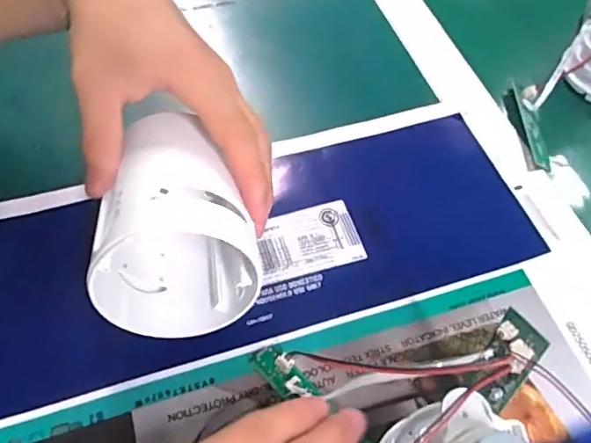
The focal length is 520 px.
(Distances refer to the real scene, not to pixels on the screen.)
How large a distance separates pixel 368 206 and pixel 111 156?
6.34 inches

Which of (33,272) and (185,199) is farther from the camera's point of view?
(33,272)

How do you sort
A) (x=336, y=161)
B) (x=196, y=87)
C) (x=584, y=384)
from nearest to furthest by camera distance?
(x=196, y=87) < (x=584, y=384) < (x=336, y=161)

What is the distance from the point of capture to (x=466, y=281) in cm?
30.6

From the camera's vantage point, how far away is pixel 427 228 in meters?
0.326

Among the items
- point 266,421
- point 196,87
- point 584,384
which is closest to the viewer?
point 266,421

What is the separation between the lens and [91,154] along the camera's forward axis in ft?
0.835

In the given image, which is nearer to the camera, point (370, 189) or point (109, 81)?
point (109, 81)

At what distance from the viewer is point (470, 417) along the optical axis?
21.0 cm

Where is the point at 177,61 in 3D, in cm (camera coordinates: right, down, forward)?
(-5.6, -7.5, 24.5)

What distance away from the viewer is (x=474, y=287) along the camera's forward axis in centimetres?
30.3

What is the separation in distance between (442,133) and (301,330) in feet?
0.573

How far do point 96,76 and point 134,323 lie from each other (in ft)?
0.398

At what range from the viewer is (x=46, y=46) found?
16.17 inches

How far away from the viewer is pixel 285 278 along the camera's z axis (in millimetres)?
307

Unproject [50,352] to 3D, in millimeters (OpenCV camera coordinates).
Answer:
(-134, 72, 286)

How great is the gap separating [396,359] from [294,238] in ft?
0.309

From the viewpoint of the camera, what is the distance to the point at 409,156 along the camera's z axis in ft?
1.158

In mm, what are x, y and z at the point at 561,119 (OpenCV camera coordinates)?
(392, -151, 770)

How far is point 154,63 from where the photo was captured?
246 mm

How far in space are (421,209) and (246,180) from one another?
133 millimetres

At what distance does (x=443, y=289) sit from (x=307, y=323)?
82mm

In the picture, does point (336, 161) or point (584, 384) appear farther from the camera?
point (336, 161)
